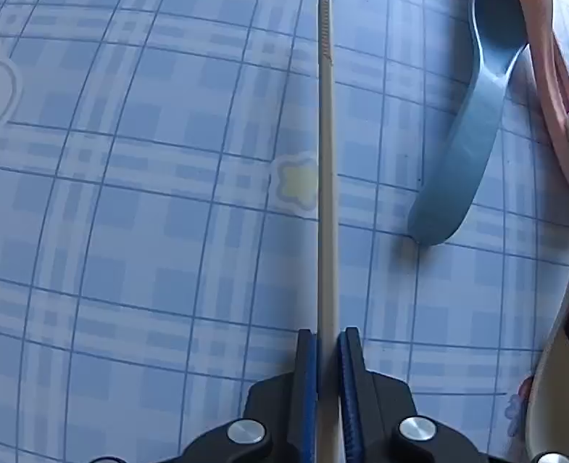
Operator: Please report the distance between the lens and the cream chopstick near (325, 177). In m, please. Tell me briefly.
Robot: Looks like 0.128 m.
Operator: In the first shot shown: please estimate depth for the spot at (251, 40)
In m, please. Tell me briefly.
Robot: The spot at (251, 40) sits about 0.148 m away.
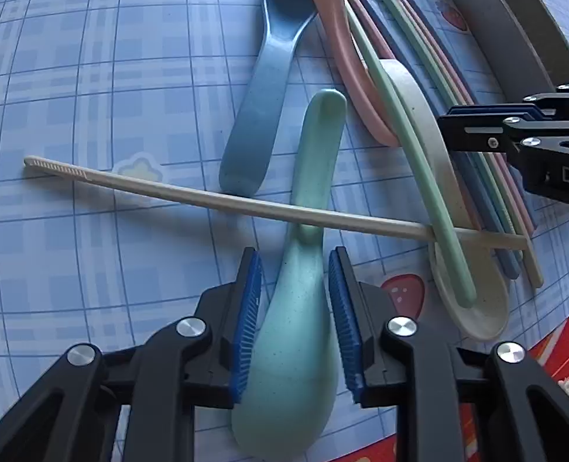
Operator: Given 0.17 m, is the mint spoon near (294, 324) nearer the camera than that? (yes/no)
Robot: Yes
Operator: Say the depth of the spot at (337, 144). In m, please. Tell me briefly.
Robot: 0.143 m.
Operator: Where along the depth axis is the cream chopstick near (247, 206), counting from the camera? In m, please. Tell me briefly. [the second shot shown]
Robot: Maybe 0.126 m.
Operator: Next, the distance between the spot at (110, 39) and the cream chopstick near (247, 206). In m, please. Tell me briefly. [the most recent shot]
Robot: That's roughly 0.101 m.
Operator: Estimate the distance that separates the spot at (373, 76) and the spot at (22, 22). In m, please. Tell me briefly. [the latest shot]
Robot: I get 0.177 m.
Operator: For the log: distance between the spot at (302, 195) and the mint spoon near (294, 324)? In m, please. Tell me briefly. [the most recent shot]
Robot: I get 0.050 m.
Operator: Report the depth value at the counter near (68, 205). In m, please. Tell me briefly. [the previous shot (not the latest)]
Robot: It's roughly 0.126 m from the lens.
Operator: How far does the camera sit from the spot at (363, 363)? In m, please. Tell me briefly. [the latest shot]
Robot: 0.074 m or so.
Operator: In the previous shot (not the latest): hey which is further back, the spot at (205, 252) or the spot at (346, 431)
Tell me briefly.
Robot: The spot at (205, 252) is more distant.
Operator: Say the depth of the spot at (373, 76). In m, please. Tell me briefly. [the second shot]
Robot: Somewhere near 0.155 m.
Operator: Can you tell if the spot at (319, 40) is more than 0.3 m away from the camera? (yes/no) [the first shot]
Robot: No
